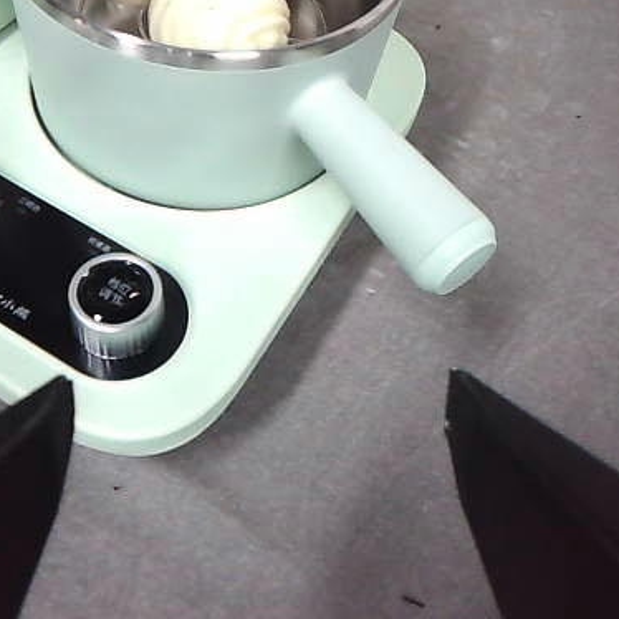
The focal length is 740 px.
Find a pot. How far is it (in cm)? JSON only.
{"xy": [177, 126], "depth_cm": 26.7}
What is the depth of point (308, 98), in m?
0.26
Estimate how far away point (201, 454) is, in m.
0.30
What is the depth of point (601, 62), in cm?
47.4
